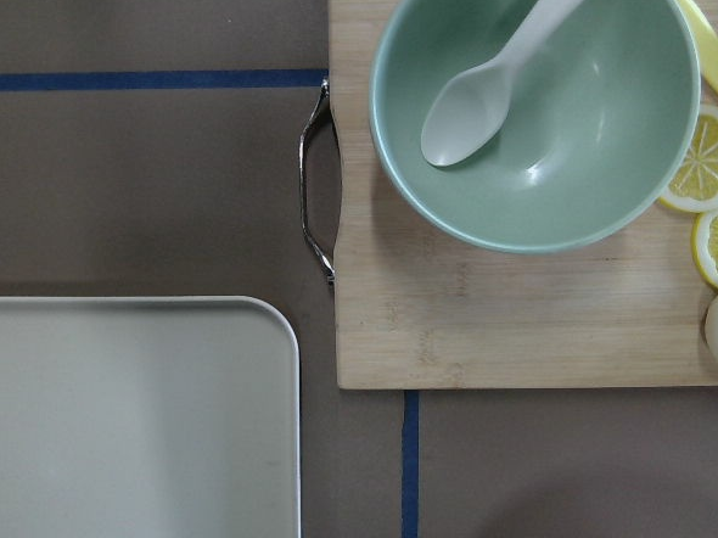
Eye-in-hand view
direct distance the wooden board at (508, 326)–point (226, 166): 0.19m
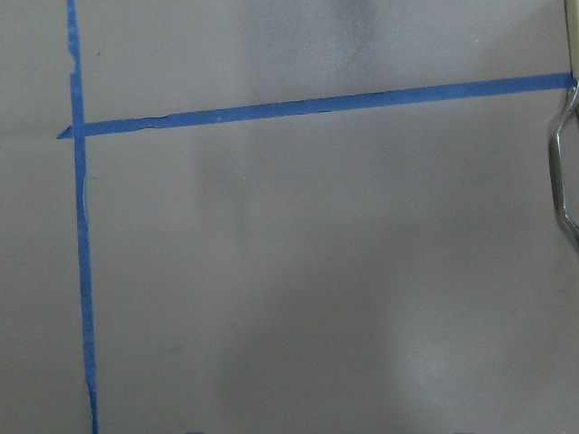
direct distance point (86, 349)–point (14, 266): 0.09m
